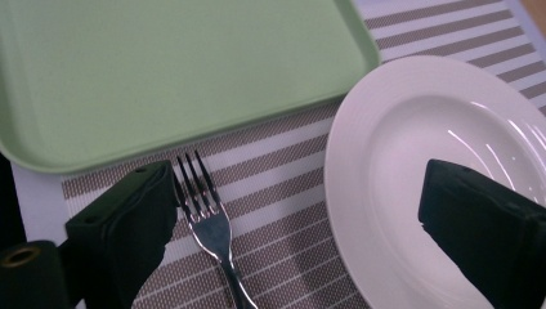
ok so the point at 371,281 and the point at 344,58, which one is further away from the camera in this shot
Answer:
point at 344,58
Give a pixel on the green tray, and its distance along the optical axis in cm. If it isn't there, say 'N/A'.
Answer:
160,71, 20.0 centimeters
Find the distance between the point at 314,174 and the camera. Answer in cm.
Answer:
20.5
